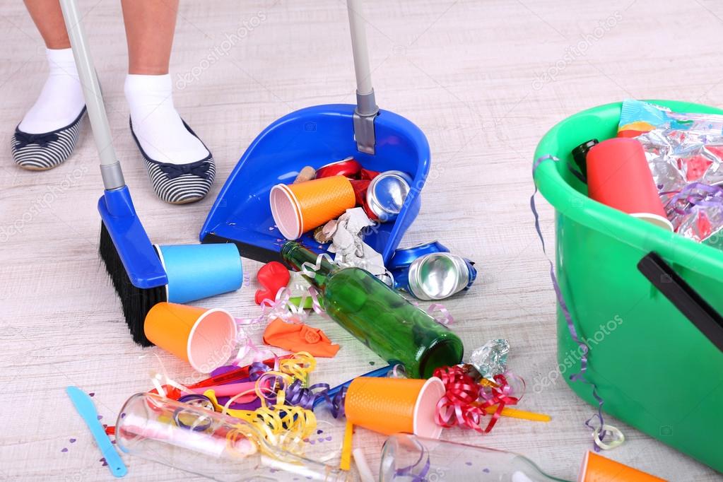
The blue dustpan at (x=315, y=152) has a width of 0.257 metres.
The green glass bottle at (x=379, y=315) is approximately 0.055 metres in width.
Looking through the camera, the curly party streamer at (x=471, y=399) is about 1.110 metres away.
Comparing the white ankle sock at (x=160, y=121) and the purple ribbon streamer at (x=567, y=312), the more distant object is the white ankle sock.
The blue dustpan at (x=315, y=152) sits 1.417 metres from the camera.
